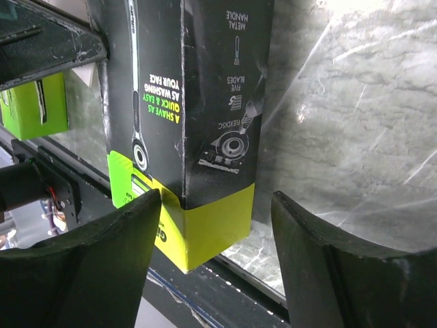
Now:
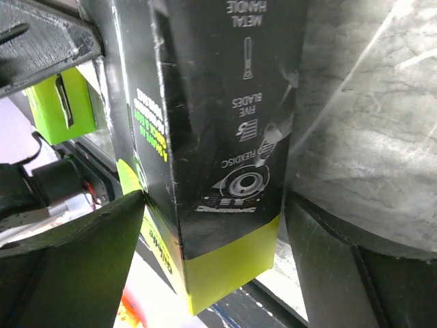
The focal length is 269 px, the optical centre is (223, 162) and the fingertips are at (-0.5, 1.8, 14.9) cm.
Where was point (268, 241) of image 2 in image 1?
[245, 205]
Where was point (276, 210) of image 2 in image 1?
[253, 178]
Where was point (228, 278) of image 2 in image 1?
[216, 235]
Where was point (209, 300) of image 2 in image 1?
[200, 258]
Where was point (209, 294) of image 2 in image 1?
[201, 251]
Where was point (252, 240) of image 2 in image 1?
[235, 201]
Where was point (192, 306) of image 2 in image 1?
[188, 261]
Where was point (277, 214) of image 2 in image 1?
[253, 182]
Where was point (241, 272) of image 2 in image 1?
[226, 231]
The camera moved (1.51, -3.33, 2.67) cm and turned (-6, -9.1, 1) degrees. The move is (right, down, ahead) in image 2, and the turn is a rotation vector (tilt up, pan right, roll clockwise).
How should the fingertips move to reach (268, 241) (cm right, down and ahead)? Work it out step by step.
Same point in image 1: (245, 205)
Lens distortion: small
Without the rotation = (245, 205) rotated by (6, 9.1, -1) degrees = (289, 176)
Disparity in y = 176 - 241 = -65 px
Pixels from centre = 176 - 162 = 14 px
Depth = (focal length * move down - pixels from centre * move ahead) / disparity = (269 * (-3.33) - 14 * 2.67) / (-65) = (-895.77 - 37.38) / (-65) = -933.15 / (-65) = 14.4 cm
Right of the camera = (x - centre x) * depth / focal length = (268 - 223) * 14.4 / 269 = 2.4 cm
Down from the camera = (y - centre y) * depth / focal length = (241 - 162) * 14.4 / 269 = 4.2 cm
From the fingertips = (right, down, depth) - fingertips = (2.4, 4.2, 14.4) - (-0.5, 1.8, 14.9) = (2.9, 2.4, -0.5) cm
Between the fingers? maybe
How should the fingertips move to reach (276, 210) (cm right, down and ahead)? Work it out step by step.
Same point in image 1: (253, 178)
Lens distortion: small
Without the rotation = (253, 178) rotated by (6, 9.1, -1) degrees = (297, 149)
Disparity in y = 149 - 210 = -61 px
Pixels from centre = 149 - 162 = -13 px
Depth = (focal length * move down - pixels from centre * move ahead) / disparity = (269 * (-3.33) - (-13) * 2.67) / (-61) = (-895.77 - (-34.71)) / (-61) = -861.06 / (-61) = 14.1 cm
Right of the camera = (x - centre x) * depth / focal length = (276 - 223) * 14.1 / 269 = 2.8 cm
Down from the camera = (y - centre y) * depth / focal length = (210 - 162) * 14.1 / 269 = 2.5 cm
From the fingertips = (right, down, depth) - fingertips = (2.8, 2.5, 14.1) - (-0.5, 1.8, 14.9) = (3.3, 0.7, -0.8) cm
Between the fingers? maybe
